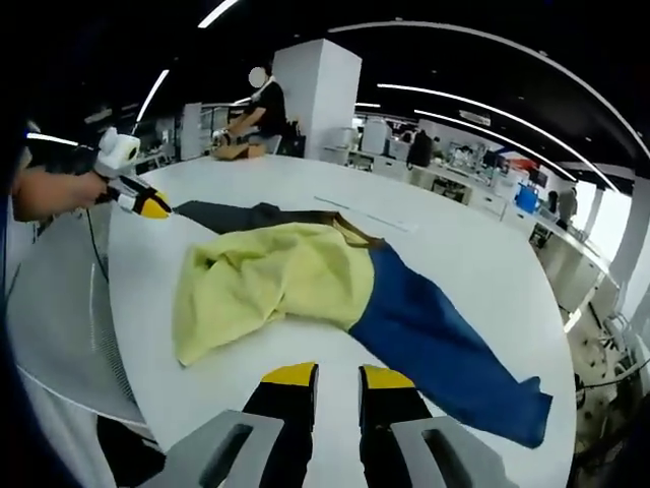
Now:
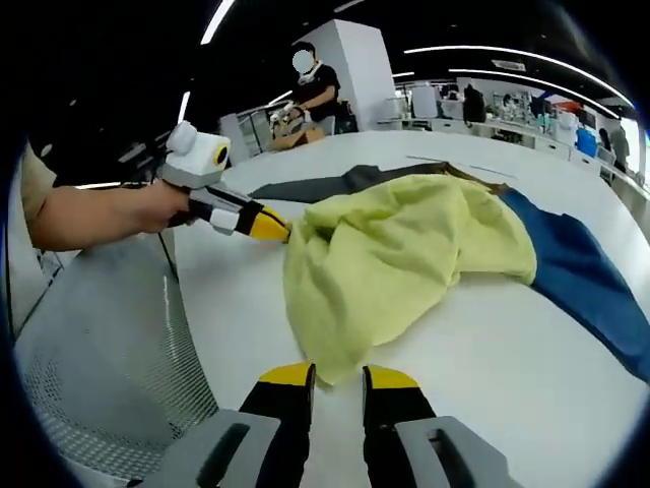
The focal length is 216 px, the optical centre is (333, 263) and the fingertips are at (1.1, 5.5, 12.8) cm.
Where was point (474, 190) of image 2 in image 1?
[335, 246]
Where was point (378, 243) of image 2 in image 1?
[238, 279]
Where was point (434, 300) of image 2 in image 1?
[251, 328]
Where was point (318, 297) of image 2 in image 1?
[188, 310]
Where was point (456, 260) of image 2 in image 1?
[278, 303]
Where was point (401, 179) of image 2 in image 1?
[286, 225]
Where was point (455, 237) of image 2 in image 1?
[283, 285]
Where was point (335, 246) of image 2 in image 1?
[207, 276]
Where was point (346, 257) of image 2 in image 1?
[210, 286]
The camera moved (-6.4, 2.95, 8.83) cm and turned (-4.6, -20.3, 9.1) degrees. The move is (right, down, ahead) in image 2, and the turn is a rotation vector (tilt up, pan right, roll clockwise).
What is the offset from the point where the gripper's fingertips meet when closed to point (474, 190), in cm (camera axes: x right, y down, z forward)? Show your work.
Same point in image 1: (335, 246)
Lens distortion: too large to triangulate
Depth ≈ 21.4 cm
Right of the camera ≈ 17.5 cm
Down from the camera ≈ -9.0 cm
From the fingertips = (right, down, depth) - fingertips = (17.5, -9.0, 21.4) - (1.1, 5.5, 12.8) = (16.4, -14.5, 8.6) cm
Between the fingers? no
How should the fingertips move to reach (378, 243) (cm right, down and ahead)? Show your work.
Same point in image 1: (238, 279)
Lens distortion: too large to triangulate
Depth ≈ 18.0 cm
Right of the camera = (x - centre x) · depth / focal length = (378 - 333) · 18.0 / 216 = 3.8 cm
Down from the camera = (y - centre y) · depth / focal length = (243 - 263) · 18.0 / 216 = -1.7 cm
From the fingertips = (right, down, depth) - fingertips = (3.8, -1.7, 18.0) - (1.1, 5.5, 12.8) = (2.7, -7.2, 5.2) cm
Between the fingers? no
